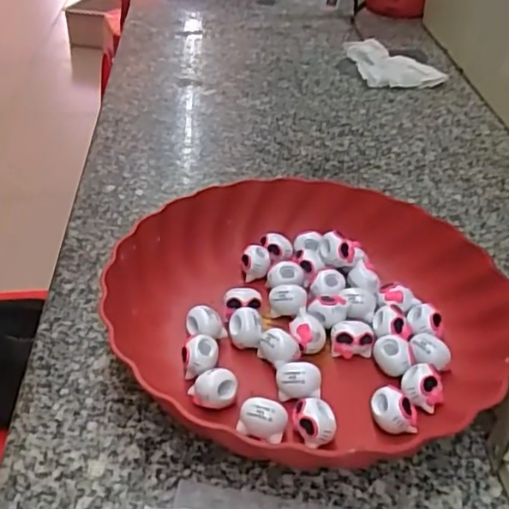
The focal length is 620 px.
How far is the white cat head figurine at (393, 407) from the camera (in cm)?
33.9
